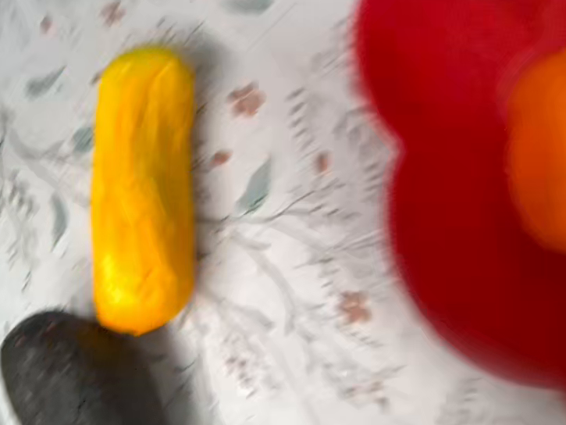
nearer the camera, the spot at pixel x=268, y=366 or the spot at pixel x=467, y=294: the spot at pixel x=467, y=294
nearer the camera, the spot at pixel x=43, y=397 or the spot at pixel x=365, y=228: the spot at pixel x=43, y=397
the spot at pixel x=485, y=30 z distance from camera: 22.6 cm
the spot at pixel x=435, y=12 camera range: 21.3 cm
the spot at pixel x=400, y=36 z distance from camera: 20.7 cm
